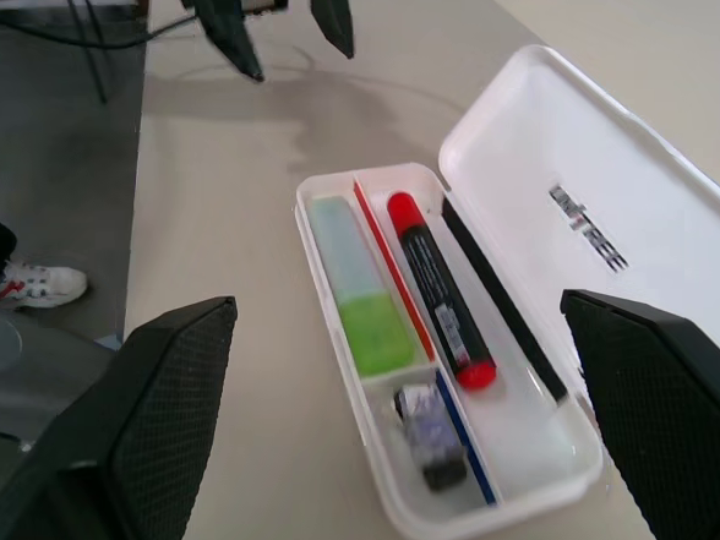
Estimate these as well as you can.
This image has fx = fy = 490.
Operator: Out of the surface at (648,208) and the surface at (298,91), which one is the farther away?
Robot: The surface at (298,91).
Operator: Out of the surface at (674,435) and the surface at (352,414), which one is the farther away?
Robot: The surface at (352,414).
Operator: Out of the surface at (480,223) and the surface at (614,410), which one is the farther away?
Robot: The surface at (480,223).
